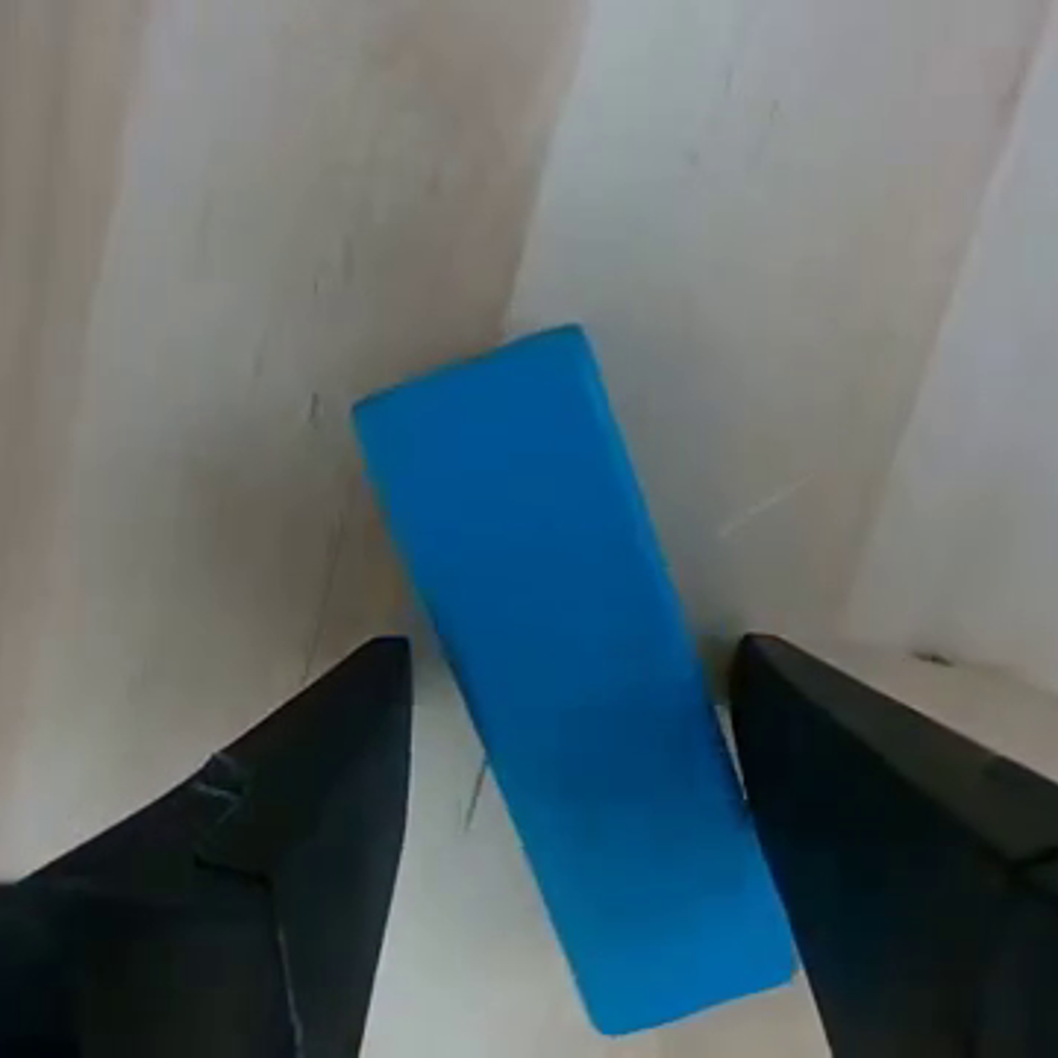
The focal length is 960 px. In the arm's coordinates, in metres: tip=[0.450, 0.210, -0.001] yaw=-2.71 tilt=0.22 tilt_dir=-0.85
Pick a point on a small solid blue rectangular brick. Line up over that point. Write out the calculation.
Small solid blue rectangular brick: at (498, 468)
Where the gripper would land: (598, 685)
Gap right in the picture ≈ -0.011 m
Gap up in the picture ≈ 0.026 m
Picture right, in the arm's axes = (cos(yaw), sin(yaw)) = (cos(-2.71), sin(-2.71)) = (-0.908, -0.418)
Picture up, in the arm's axes = (-sin(yaw), cos(yaw)) = (0.418, -0.908)
Move = gap right × picture right + gap up × picture up = -0.011 × (-0.908, -0.418) + 0.026 × (0.418, -0.908) = (0.021, -0.019) m
Goal = tip + move = (0.450, 0.210) + (0.021, -0.019) = (0.471, 0.191) m
Length of the move = √(0.021² + (-0.019)²) = 0.028 m
Lined up before the move (within 0.02 m)? 0.028 ≥ 0.02, so no
